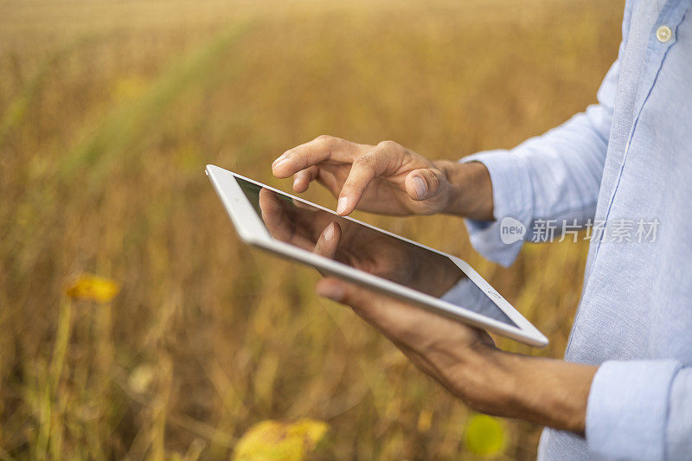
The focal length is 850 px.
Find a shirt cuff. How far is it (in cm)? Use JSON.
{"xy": [504, 207], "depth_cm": 70.8}
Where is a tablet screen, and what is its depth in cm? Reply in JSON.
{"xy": [368, 250], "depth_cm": 60.9}
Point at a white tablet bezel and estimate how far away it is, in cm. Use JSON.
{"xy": [359, 277], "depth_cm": 49.3}
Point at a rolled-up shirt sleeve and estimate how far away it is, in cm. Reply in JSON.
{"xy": [547, 177], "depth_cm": 70.6}
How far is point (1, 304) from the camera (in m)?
0.935
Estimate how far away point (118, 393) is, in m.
0.971
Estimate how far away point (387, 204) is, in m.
0.714
